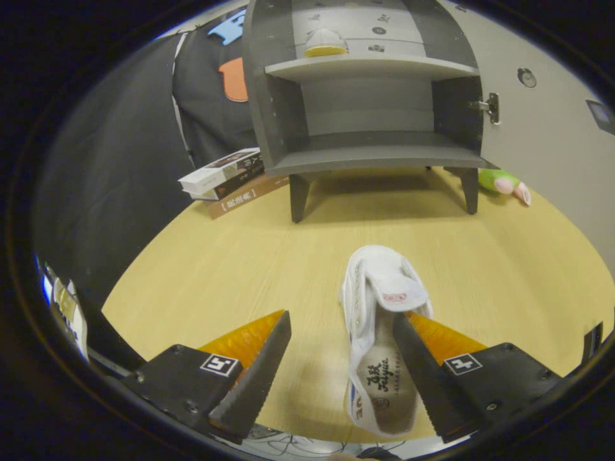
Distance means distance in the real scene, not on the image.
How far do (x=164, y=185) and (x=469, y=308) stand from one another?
3.822 feet

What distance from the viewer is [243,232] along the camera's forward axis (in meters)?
0.41

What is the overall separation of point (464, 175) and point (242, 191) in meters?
0.49

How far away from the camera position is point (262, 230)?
399mm

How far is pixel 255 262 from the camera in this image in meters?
0.31

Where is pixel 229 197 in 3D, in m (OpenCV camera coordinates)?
(-0.198, -0.095, 0.499)

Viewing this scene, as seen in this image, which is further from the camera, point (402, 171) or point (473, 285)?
point (402, 171)

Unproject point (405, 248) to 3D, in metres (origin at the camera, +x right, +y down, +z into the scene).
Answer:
(0.140, 0.029, 0.278)

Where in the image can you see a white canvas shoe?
[384,285]

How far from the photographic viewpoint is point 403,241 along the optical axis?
0.29 meters

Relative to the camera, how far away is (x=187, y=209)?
2.064 feet

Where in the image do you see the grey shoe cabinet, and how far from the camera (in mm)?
(370, 121), 458 mm

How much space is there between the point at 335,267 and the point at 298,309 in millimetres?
85

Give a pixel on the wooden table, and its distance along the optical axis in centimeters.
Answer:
(229, 269), 31.0 centimeters

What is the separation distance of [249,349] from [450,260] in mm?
268

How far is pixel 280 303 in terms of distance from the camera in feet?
0.77

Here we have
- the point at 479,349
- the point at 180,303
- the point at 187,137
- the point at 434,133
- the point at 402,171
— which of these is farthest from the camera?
the point at 187,137

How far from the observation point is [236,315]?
22.6 centimetres

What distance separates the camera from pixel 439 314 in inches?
6.74

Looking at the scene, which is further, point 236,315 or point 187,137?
point 187,137
